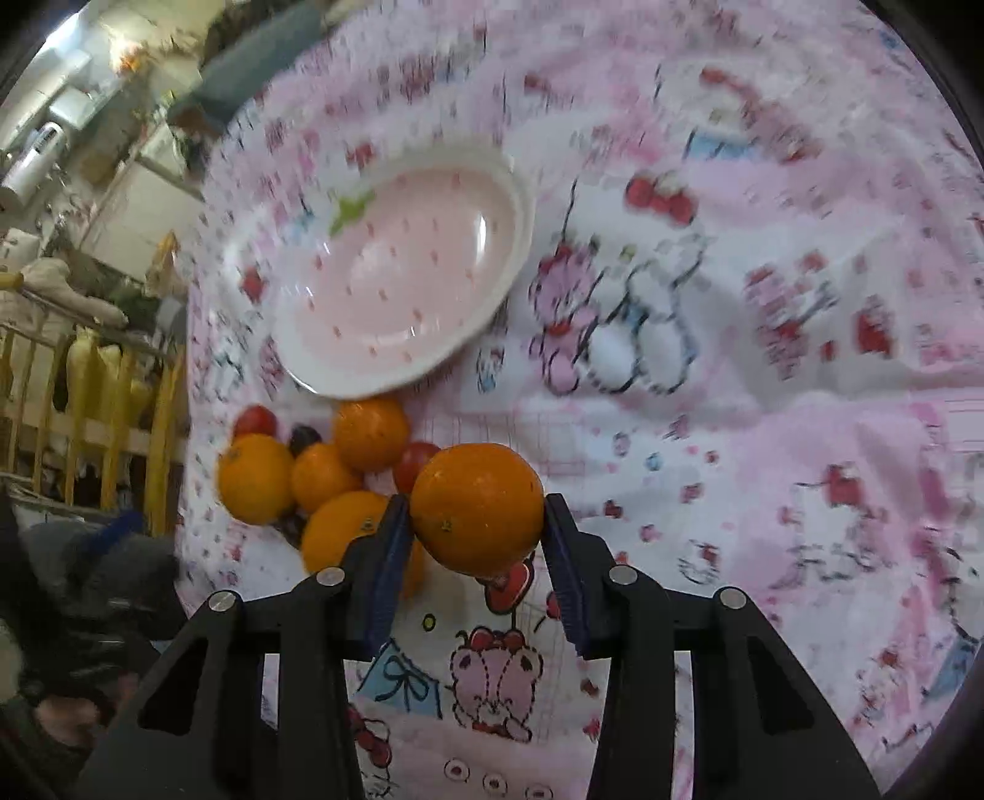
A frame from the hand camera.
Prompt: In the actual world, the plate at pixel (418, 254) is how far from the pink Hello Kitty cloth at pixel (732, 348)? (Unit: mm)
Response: 201 mm

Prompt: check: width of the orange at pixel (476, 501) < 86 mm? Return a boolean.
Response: True

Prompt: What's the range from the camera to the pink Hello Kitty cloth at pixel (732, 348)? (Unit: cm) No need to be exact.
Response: 14 cm

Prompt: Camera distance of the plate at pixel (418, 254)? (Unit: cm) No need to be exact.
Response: 24 cm

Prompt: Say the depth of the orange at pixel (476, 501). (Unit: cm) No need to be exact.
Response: 10 cm

